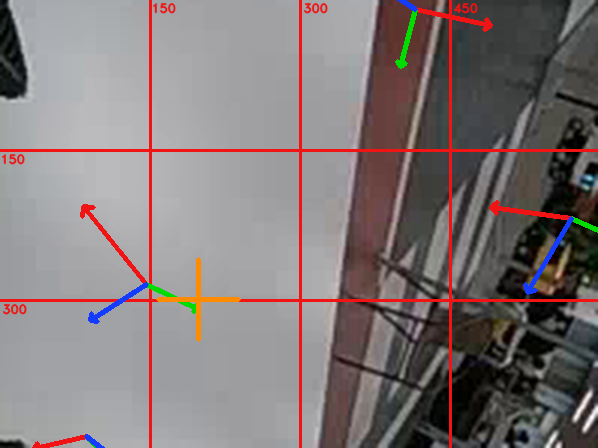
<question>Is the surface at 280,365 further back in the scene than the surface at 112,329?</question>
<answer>yes</answer>
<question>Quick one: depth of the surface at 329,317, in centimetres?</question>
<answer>73.2</answer>
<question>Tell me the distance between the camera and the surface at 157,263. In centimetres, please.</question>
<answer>38.9</answer>
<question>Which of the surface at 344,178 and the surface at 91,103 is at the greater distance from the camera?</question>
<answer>surface at 344,178</answer>
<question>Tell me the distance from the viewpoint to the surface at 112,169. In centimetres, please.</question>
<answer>32.6</answer>
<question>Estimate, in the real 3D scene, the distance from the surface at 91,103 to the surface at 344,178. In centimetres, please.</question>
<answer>34.0</answer>
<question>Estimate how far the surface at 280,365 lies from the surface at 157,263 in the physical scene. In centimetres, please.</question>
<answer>29.7</answer>
